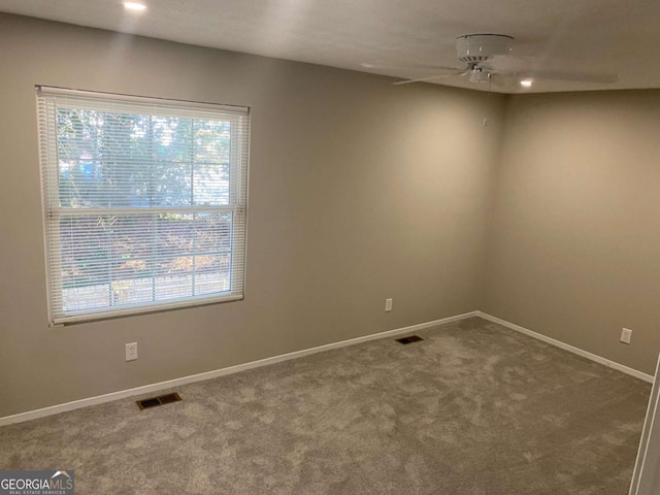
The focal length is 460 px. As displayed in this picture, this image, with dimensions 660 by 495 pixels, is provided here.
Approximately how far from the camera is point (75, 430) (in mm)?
2703

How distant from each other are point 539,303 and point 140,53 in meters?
3.99

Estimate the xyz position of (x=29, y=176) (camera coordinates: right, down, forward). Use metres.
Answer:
(-1.66, -0.39, 2.56)

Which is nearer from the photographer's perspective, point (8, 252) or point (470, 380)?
point (8, 252)

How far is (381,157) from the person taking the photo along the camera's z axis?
3.93 m

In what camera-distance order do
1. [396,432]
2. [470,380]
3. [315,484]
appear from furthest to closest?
[470,380] → [396,432] → [315,484]

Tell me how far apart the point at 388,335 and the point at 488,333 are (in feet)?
3.42

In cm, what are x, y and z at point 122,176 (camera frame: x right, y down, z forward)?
(-127, -43, 284)

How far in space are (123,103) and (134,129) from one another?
157 mm

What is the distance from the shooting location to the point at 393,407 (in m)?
3.16

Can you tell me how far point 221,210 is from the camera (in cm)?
326

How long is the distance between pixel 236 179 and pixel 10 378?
5.96 ft

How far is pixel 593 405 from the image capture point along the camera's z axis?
3342 mm

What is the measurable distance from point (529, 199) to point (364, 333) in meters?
2.08

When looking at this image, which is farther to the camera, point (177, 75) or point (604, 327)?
point (604, 327)

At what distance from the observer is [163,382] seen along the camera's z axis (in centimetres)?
323

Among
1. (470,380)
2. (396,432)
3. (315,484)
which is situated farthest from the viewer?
(470,380)

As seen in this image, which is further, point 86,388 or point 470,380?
point 470,380

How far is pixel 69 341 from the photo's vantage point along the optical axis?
284cm

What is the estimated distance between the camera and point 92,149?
271 cm

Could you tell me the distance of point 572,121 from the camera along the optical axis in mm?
4129

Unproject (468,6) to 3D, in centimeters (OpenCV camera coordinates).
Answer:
(53, -93, 179)

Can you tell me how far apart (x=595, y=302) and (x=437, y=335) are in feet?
4.61
